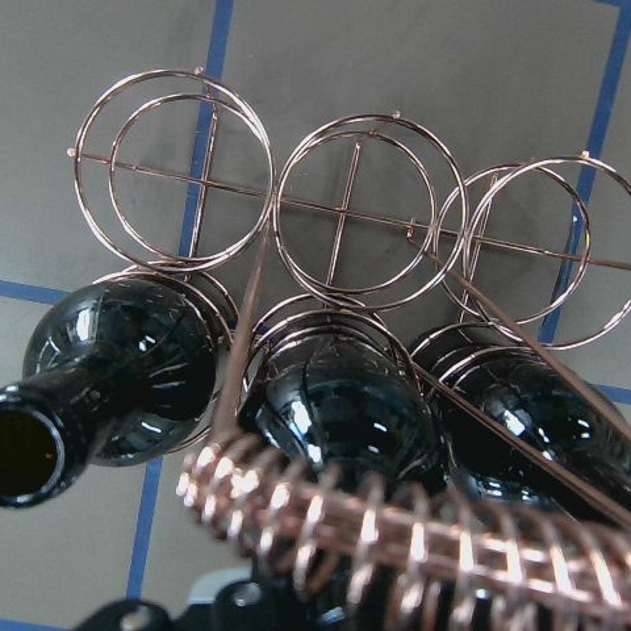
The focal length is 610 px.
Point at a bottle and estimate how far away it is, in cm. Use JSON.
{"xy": [113, 391], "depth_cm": 17.1}
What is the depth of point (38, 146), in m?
0.366
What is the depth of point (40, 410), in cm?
13.5
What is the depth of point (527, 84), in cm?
36.7
